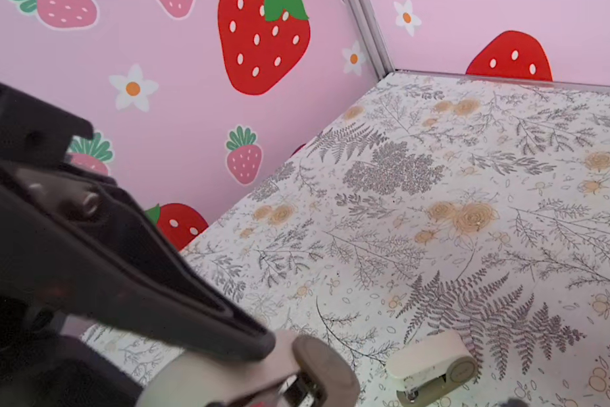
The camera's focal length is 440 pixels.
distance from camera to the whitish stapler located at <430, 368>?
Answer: 12.9 inches
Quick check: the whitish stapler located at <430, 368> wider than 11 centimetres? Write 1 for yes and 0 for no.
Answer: 0
